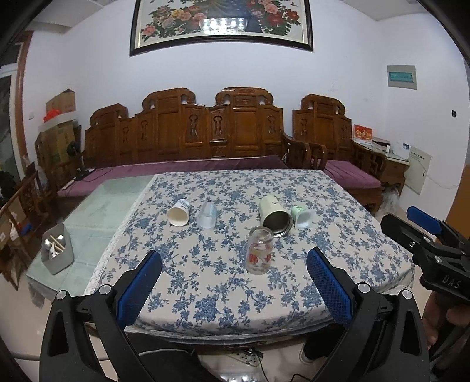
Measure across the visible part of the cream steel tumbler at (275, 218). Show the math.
Physical size ~ 12.9 cm
Endpoints: (259, 202), (288, 231)
Apparent size = sqrt((288 - 259)**2 + (231 - 202)**2) = 41 px
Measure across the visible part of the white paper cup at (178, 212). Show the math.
Physical size ~ 7.3 cm
Endpoints: (167, 211), (190, 213)
Apparent size = sqrt((190 - 167)**2 + (213 - 211)**2) = 23 px
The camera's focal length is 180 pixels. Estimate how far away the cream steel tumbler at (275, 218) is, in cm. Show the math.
Distance from the camera = focal length * physical size / apparent size = 180 * 12.9 / 41 = 56.6 cm
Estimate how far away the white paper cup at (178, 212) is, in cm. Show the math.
Distance from the camera = focal length * physical size / apparent size = 180 * 7.3 / 23 = 57.1 cm
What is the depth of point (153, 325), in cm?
29.1
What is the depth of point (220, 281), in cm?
38.6
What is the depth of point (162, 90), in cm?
135.5
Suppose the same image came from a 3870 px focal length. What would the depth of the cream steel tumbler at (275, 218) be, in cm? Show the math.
Distance from the camera = focal length * physical size / apparent size = 3870 * 12.9 / 41 = 1217.6 cm
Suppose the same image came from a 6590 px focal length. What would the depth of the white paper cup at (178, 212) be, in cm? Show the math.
Distance from the camera = focal length * physical size / apparent size = 6590 * 7.3 / 23 = 2091.6 cm
